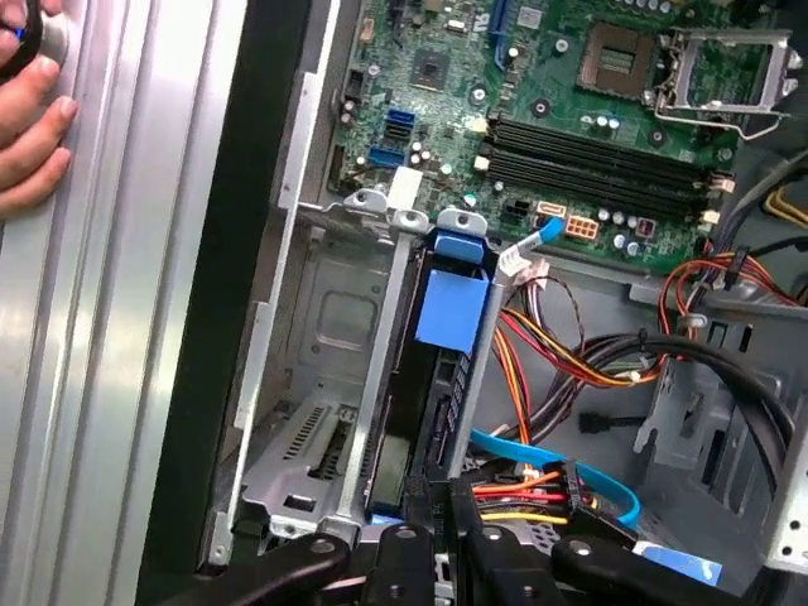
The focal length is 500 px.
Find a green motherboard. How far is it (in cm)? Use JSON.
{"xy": [452, 78], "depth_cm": 31.1}
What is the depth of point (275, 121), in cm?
16.0
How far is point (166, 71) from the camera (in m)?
0.328
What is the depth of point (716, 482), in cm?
32.8
